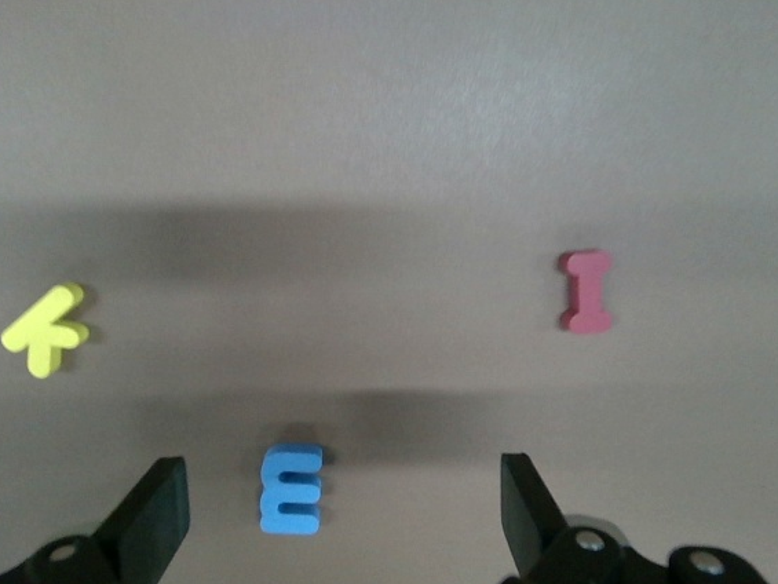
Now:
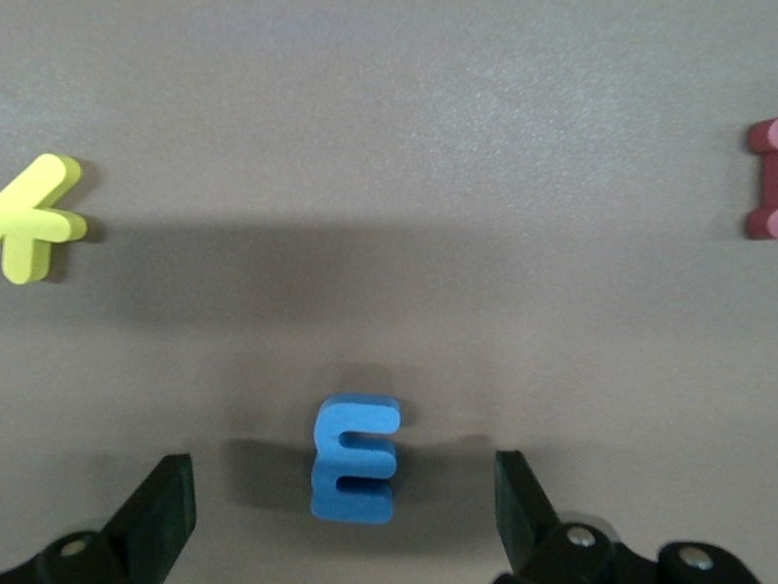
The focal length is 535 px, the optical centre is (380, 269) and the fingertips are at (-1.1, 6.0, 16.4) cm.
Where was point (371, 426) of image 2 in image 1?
[301, 468]
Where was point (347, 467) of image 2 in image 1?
[285, 496]
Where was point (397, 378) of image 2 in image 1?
[320, 431]
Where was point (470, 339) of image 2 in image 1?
[373, 403]
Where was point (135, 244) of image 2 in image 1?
[126, 343]
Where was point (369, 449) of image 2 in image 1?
[301, 483]
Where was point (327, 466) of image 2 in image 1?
[271, 496]
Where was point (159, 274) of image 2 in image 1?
[144, 364]
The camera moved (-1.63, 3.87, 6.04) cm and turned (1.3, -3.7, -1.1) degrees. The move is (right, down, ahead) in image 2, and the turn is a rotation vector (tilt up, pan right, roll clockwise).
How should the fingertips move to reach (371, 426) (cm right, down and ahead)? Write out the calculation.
Same point in image 1: (301, 468)
Lens distortion: small
Corrected for the turn = (301, 468) rotated by (-1.3, 3.7, 1.1) degrees = (332, 479)
Disparity in y = 479 − 426 = 53 px
Pixels from centre = 479 − 269 = 210 px
Depth = (focal length × move down − pixels from centre × move ahead) ÷ disparity = (535 × 3.87 − 210 × 6.04) ÷ 53 = (2070.45 − 1268.4) ÷ 53 = 802.05 ÷ 53 = 15.1 cm
Right of the camera = (x − centre x) × depth ÷ focal length = (371 − 380) × 15.1 ÷ 535 = -0.3 cm
Down from the camera = (y − centre y) × depth ÷ focal length = (426 − 269) × 15.1 ÷ 535 = 4.4 cm
Offset = (right, down, depth) − fingertips = (-0.3, 4.4, 15.1) − (-1.1, 6.0, 16.4) = (0.8, -1.6, -1.3) cm
Between the fingers? maybe
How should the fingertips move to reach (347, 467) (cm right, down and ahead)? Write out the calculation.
Same point in image 1: (285, 496)
Lens distortion: small
Corrected for the turn = (285, 496) rotated by (-1.3, 3.7, 1.1) degrees = (315, 507)
Disparity in y = 507 − 467 = 40 px
Pixels from centre = 507 − 269 = 238 px
Depth = (focal length × move down − pixels from centre × move ahead) ÷ disparity = (535 × 3.87 − 238 × 6.04) ÷ 40 = (2070.45 − 1437.52) ÷ 40 = 632.93 ÷ 40 = 15.8 cm
Right of the camera = (x − centre x) × depth ÷ focal length = (347 − 380) × 15.8 ÷ 535 = -1.0 cm
Down from the camera = (y − centre y) × depth ÷ focal length = (467 − 269) × 15.8 ÷ 535 = 5.8 cm
Offset = (right, down, depth) − fingertips = (-1.0, 5.8, 15.8) − (-1.1, 6.0, 16.4) = (0.1, -0.2, -0.6) cm
Between the fingers? yes
